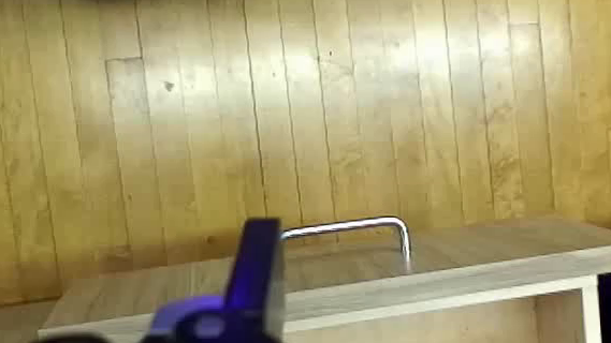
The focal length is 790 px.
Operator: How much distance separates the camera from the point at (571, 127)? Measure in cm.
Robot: 141.7 cm
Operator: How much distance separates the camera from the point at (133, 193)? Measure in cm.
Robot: 130.2 cm
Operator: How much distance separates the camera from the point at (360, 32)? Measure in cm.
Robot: 134.6 cm
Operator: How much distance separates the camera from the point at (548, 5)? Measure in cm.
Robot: 139.5 cm
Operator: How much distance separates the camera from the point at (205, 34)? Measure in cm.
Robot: 130.5 cm
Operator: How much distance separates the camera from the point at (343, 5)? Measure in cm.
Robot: 133.7 cm
